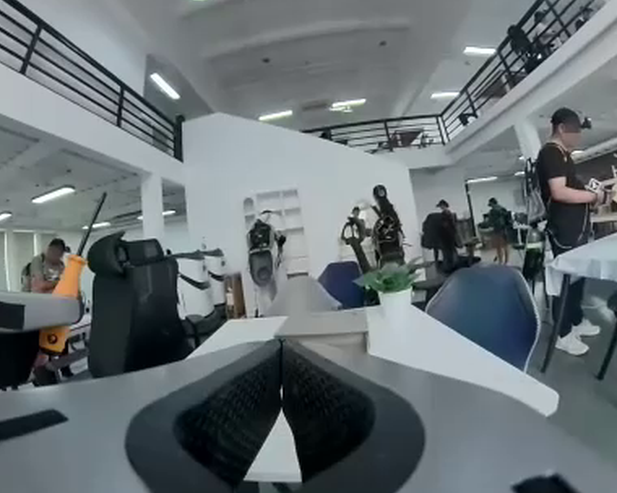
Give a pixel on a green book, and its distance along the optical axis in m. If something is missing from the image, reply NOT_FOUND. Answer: NOT_FOUND
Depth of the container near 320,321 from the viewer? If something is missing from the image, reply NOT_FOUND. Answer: 0.68 metres
